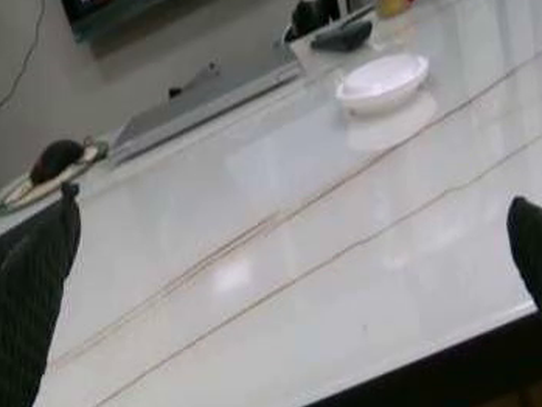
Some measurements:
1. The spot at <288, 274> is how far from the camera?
Around 34.8 centimeters.
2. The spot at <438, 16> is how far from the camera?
Around 69.8 centimeters.
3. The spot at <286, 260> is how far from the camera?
Around 36.3 centimeters.
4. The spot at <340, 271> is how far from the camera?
Around 32.8 centimeters.
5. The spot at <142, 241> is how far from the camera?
Around 48.6 centimeters.
